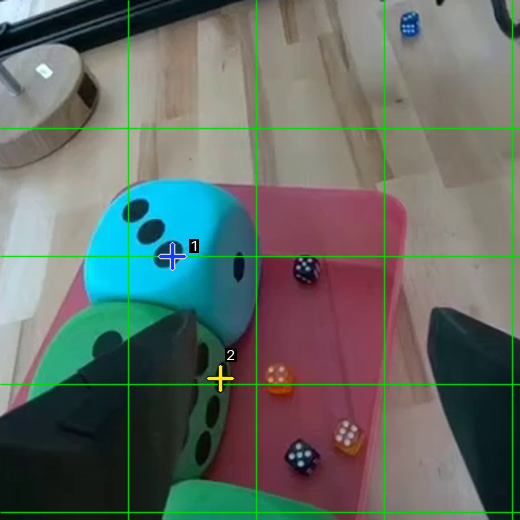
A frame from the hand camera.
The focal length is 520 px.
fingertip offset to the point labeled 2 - left 4 centimeters, then down 12 centimeters, then forward 15 centimeters
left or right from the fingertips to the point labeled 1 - left
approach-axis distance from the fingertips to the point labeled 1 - 16 centimeters
